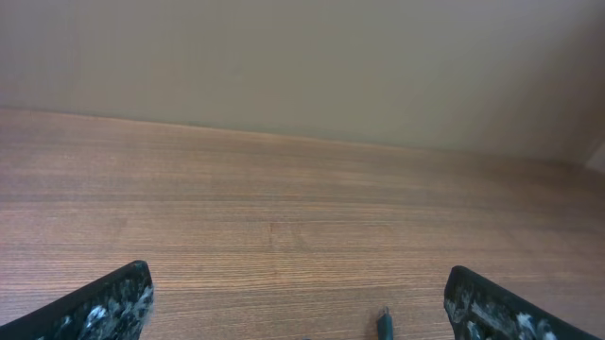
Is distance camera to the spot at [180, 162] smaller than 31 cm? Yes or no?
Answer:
No.
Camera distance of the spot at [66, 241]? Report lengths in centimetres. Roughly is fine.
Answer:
Maybe 30 cm.
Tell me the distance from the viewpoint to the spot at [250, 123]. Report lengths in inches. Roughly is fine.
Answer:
Maybe 25 in.
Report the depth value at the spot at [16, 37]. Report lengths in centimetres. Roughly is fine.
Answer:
About 47 cm from the camera.
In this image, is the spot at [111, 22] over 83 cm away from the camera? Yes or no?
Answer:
No.
